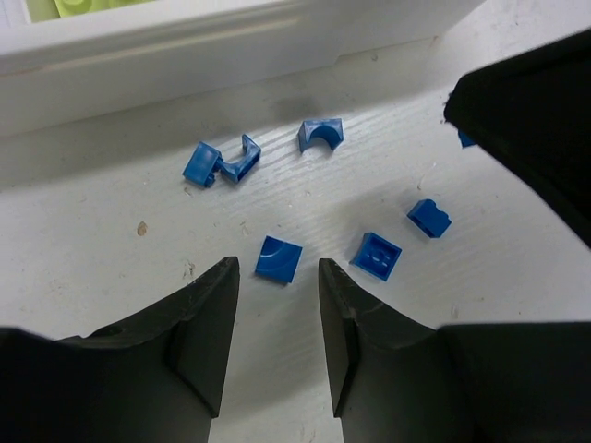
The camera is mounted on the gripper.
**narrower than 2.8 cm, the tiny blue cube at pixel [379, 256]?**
Yes.

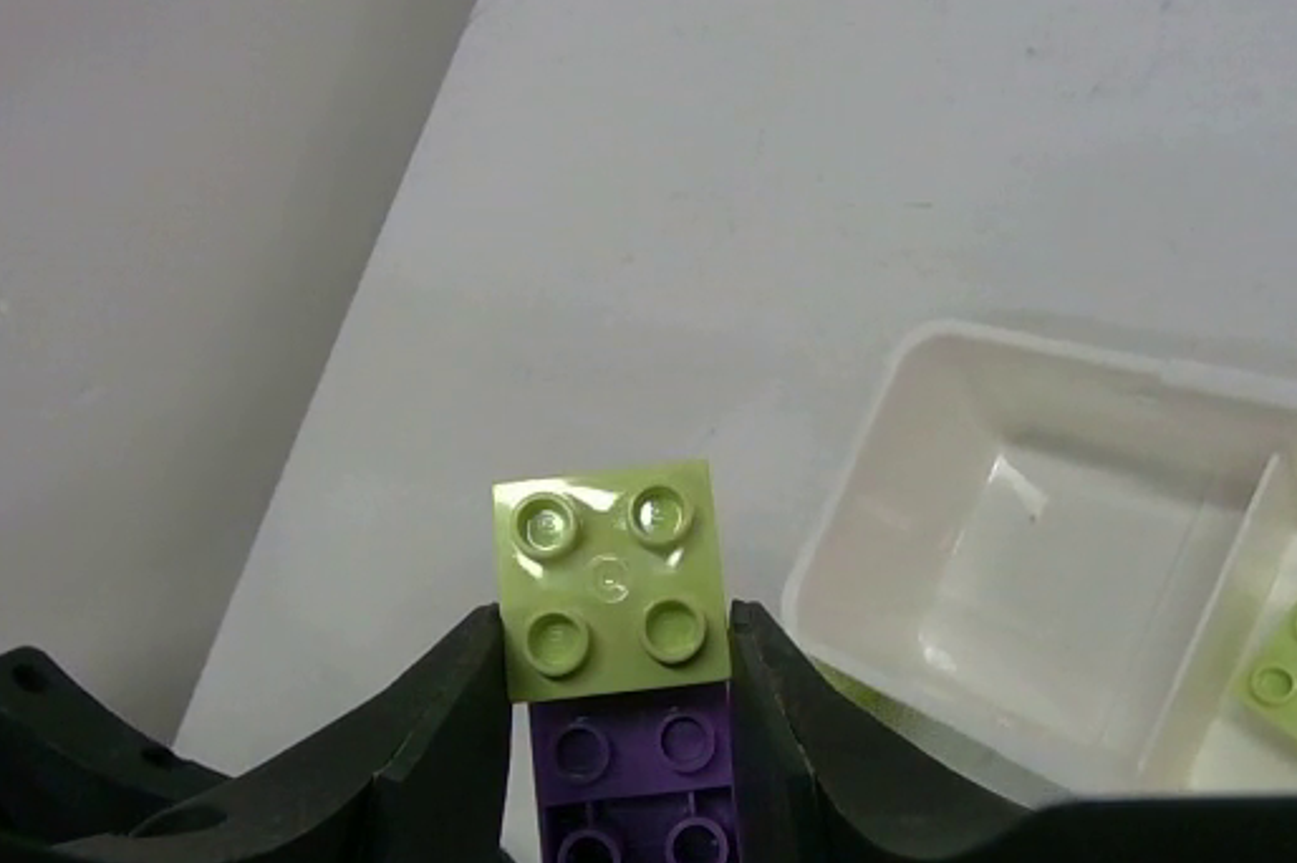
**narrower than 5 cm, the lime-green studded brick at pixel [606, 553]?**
Yes.

